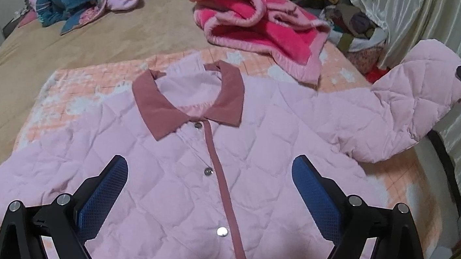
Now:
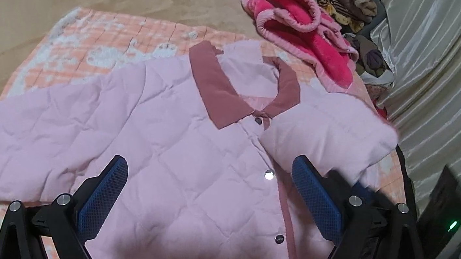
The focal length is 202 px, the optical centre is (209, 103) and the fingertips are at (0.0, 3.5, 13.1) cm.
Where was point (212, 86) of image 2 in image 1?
[150, 107]
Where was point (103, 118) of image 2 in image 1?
[74, 151]
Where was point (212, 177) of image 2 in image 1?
[154, 180]
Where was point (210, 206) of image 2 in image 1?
[152, 205]
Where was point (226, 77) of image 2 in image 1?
[163, 95]
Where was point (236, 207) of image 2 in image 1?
[175, 204]
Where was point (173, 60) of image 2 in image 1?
[123, 94]
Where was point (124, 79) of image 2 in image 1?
[87, 119]
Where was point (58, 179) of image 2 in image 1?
[49, 196]
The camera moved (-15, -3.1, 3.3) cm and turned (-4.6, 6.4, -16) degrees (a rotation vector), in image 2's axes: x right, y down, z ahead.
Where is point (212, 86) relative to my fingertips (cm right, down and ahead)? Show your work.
Match in image 1: (150, 107)
Lens distortion: small
Corrected for the turn = (150, 107) rotated by (4.6, -6.4, 16) degrees = (128, 70)
Disparity in x = 128 - 212 = -84 px
Pixels from centre = 128 - 209 = -81 px
Depth = (focal length * move right - pixels from centre * move ahead) / disparity = (202 * (-15) - (-81) * 3.3) / (-84) = (-3030 - (-267.3)) / (-84) = -2762.7 / (-84) = 32.9 cm
Right of the camera = (x - centre x) * depth / focal length = (212 - 209) * 32.9 / 202 = 0.5 cm
Down from the camera = (y - centre y) * depth / focal length = (86 - 103) * 32.9 / 202 = -2.8 cm
From the fingertips = (right, down, depth) - fingertips = (0.5, -2.8, 32.9) - (0.0, 3.5, 13.1) = (0.5, -6.3, 19.8) cm
Would the fingertips close on that exact spot? no
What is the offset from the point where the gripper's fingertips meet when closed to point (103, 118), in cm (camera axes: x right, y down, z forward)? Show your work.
Match in image 1: (74, 151)
Lens distortion: too large to triangulate
Estimated depth ~ 24.8 cm
Right of the camera ~ -14.4 cm
Down from the camera ~ 2.1 cm
From the fingertips = (right, down, depth) - fingertips = (-14.4, 2.1, 24.8) - (0.0, 3.5, 13.1) = (-14.4, -1.4, 11.7) cm
Would the fingertips close on that exact spot? no
